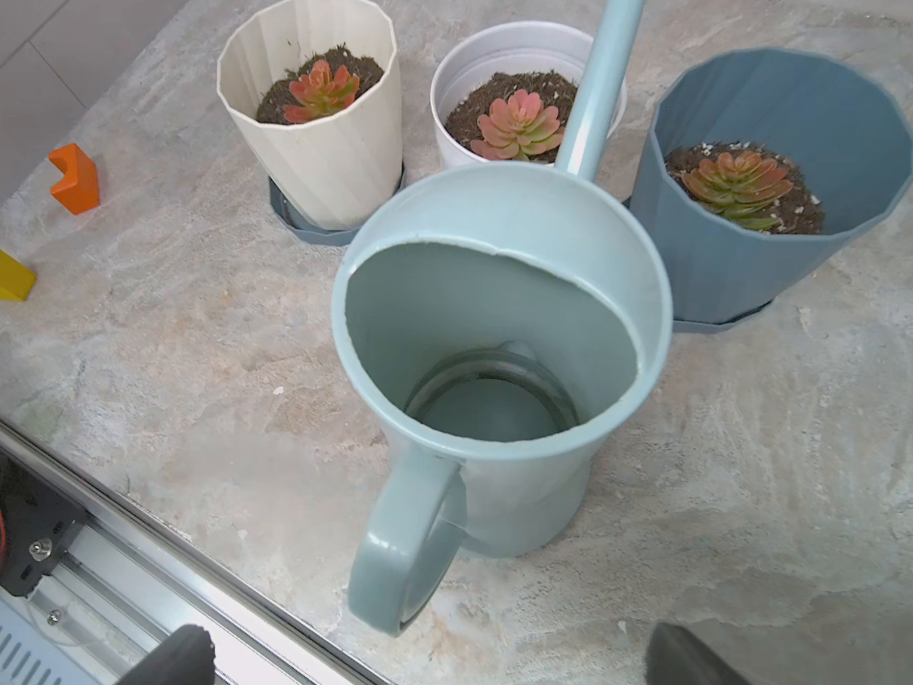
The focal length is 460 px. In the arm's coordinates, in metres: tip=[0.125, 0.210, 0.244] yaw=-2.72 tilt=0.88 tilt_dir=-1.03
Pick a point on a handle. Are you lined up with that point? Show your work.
Handle: pixel (401, 540)
Spot straight below the gripper: (479, 614)
Offset right in the image ≈ -0.014 m
Offset up in the image ≈ 0.024 m
Image right, in the arm's axes = (cos(yaw), sin(yaw)) = (cos(-2.72), sin(-2.72)) = (-0.912, -0.409)
Image up, in the arm's axes = (-sin(yaw), cos(yaw)) = (0.409, -0.912)
Move = offset right · image right + offset up · image up = -0.014 · (-0.912, -0.409) + 0.024 · (0.409, -0.912) = (0.023, -0.016) m
Target = tip + move = (0.125, 0.210) + (0.023, -0.016) = (0.148, 0.194) m
Distance to move = √(0.023² + (-0.016)²) = 0.028 m
Lined up (within 0.02 m)? 0.028 ≥ 0.02, so no
